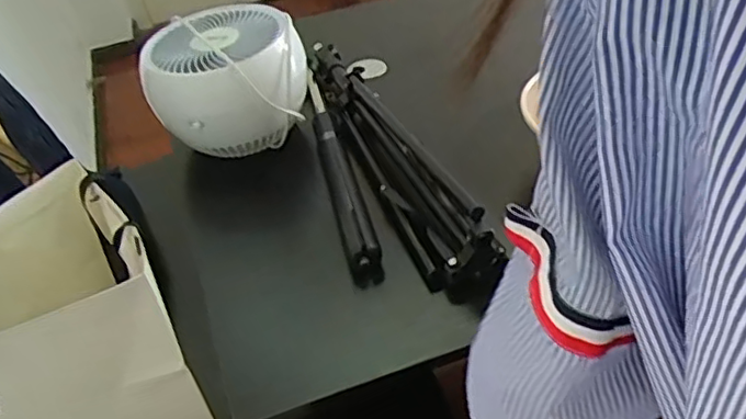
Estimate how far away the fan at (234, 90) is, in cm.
83.8
